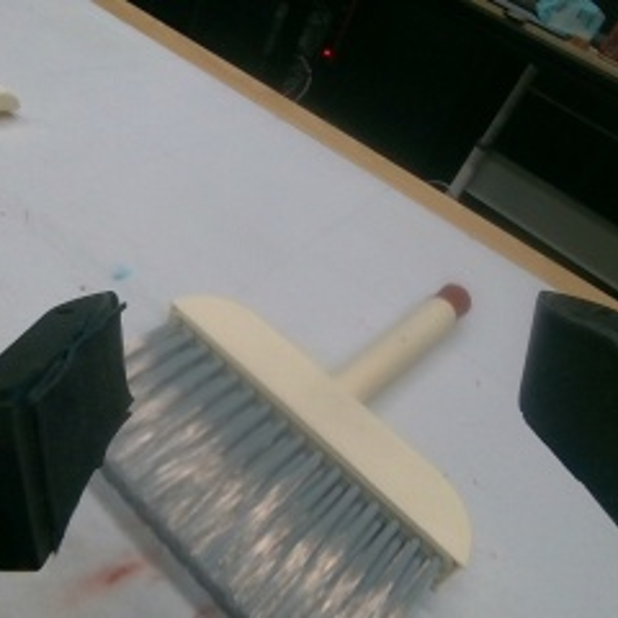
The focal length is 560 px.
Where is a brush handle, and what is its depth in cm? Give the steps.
Pixel: (418, 330)
Endpoints: (392, 325), (418, 357)
Apparent size = √((418 - 392)² + (357 - 325)²) = 41 px
Real size ≈ 2.1 cm
Depth = focal length · real size / apparent size = 560 · 2.1 / 41 = 28.7 cm
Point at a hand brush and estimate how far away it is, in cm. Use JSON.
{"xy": [310, 518], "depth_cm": 20.5}
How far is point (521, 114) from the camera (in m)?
1.510
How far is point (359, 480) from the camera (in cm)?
21.7
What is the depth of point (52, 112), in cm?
37.9
